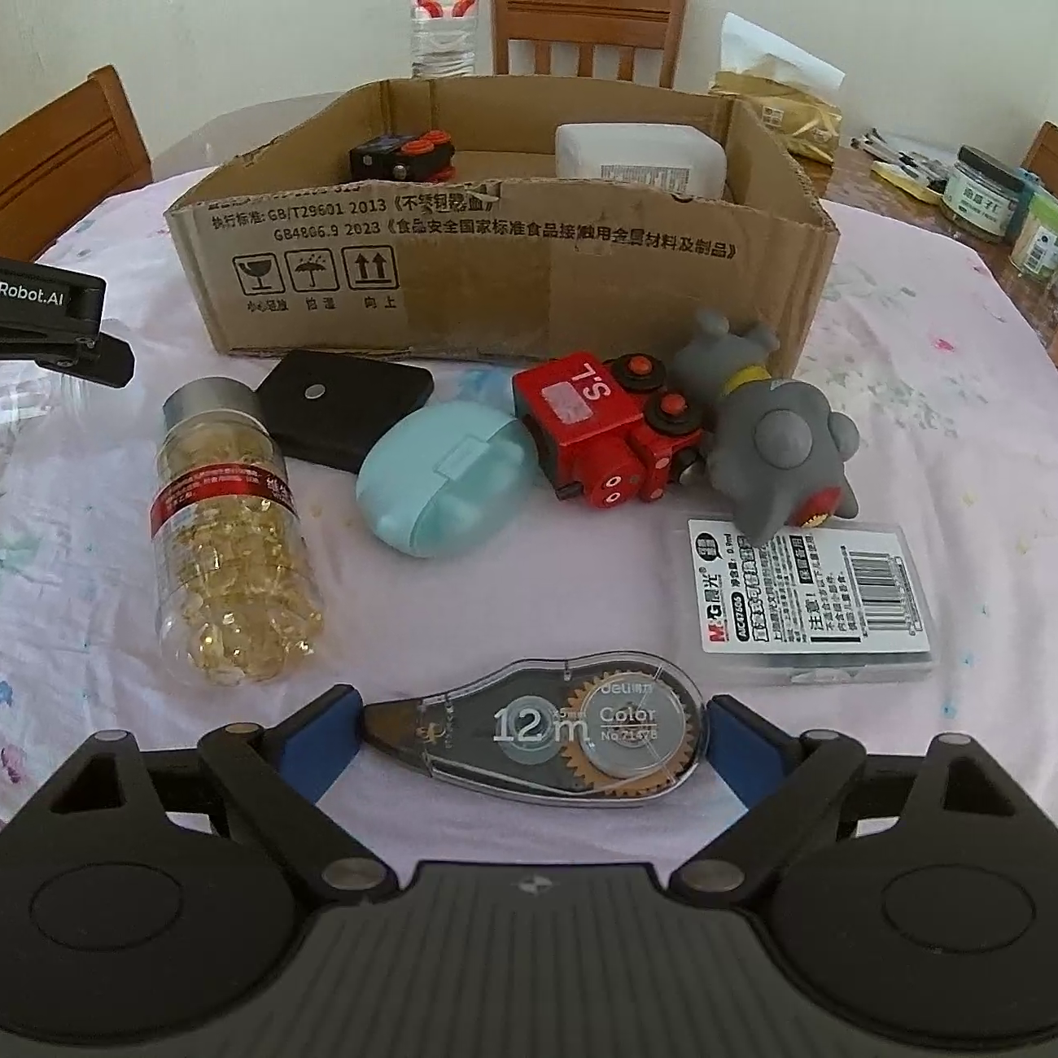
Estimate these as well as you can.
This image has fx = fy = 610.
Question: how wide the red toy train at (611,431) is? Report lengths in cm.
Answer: ~5 cm.

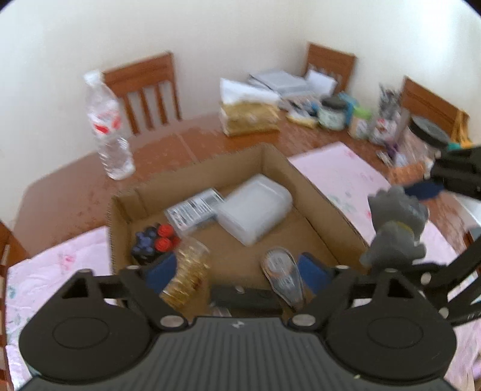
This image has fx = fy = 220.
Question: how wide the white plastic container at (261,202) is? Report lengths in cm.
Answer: ~9 cm.

